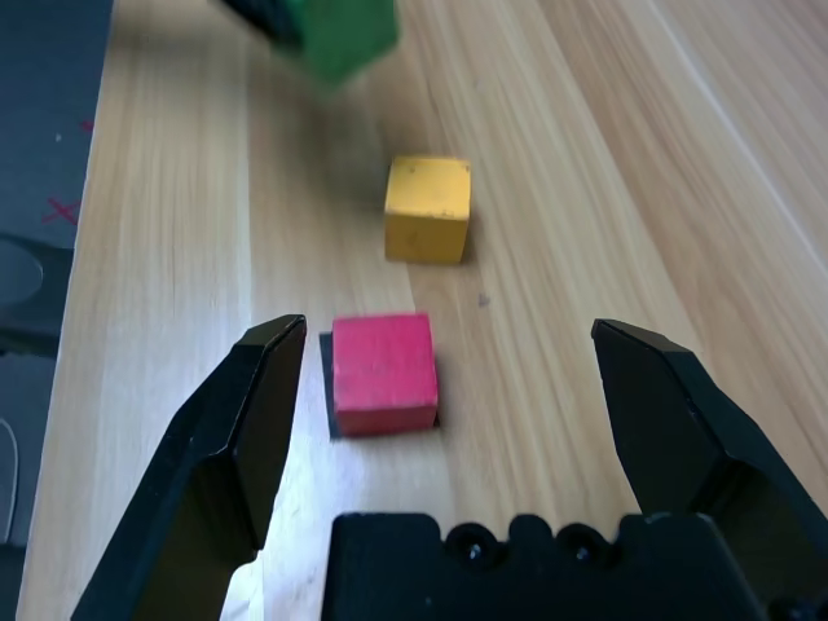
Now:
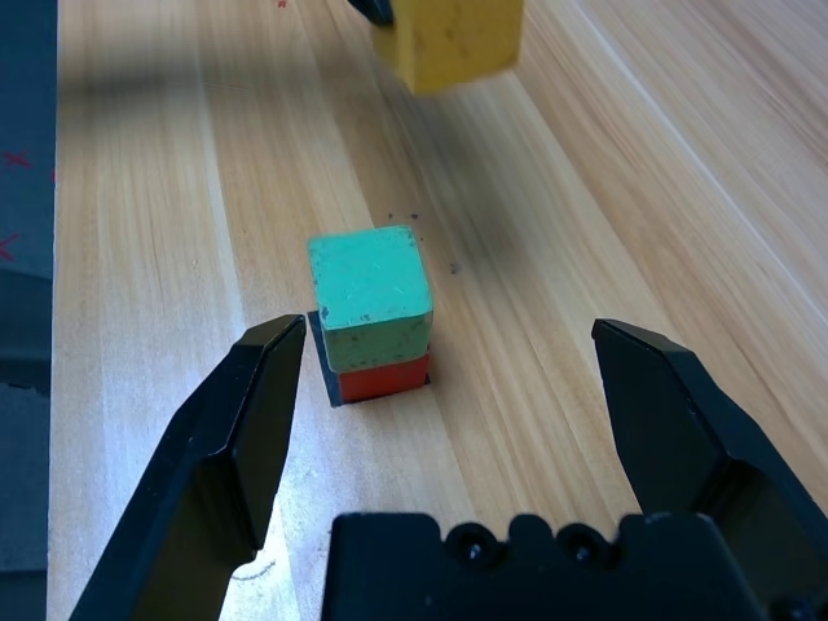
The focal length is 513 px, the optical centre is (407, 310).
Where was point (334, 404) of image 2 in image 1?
[333, 437]
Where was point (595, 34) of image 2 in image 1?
[672, 45]
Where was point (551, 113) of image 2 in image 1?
[612, 132]
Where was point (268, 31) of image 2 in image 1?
hidden
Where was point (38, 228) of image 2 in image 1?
hidden
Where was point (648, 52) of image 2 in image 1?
[732, 68]
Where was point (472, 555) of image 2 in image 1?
on the gripper
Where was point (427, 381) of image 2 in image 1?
[436, 423]
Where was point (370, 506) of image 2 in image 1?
hidden
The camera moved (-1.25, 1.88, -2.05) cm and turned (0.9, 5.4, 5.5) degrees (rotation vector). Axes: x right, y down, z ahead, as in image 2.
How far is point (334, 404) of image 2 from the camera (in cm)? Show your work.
In image 1: (333, 437)
Lens distortion: small
With the camera's turn undone = (333, 437) rotated by (-0.9, -5.4, -5.5) degrees = (296, 457)
Parallax in y = 457 - 404 = 53 px
Pixels from centre = 457 - 310 = 147 px
Depth = (focal length × move down - pixels from centre × move ahead) / parallax = (513 × 1.88 - 147 × (-2.05)) / 53 = (964.44 - (-301.35)) / 53 = 1265.79 / 53 = 23.9 cm
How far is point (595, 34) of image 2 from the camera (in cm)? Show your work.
In image 1: (672, 45)
Lens distortion: small
With the camera's turn undone = (672, 45) rotated by (-0.9, -5.4, -5.5) degrees = (587, 45)
Parallax in y = 45 - 34 = 11 px
Pixels from centre = 45 - 310 = -265 px
Depth = (focal length × move down - pixels from centre × move ahead) / parallax = (513 × 1.88 - (-265) × (-2.05)) / 11 = (964.44 - 543.25) / 11 = 421.19 / 11 = 38.3 cm
